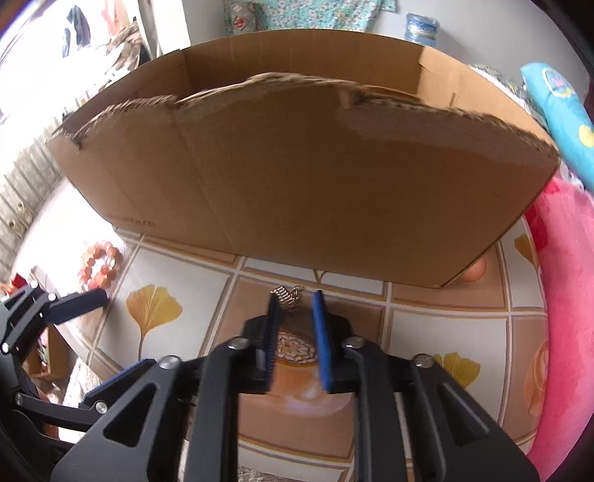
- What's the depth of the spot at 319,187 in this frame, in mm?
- It's about 79 mm away.
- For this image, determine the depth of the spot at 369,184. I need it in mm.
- Its depth is about 72 mm.
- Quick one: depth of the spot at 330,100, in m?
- That's 0.049 m.
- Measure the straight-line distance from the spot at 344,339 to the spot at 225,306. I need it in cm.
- Around 7.8 cm.
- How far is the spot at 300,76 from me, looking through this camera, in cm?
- Roughly 4.6 cm.
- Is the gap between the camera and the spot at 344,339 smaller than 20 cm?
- Yep
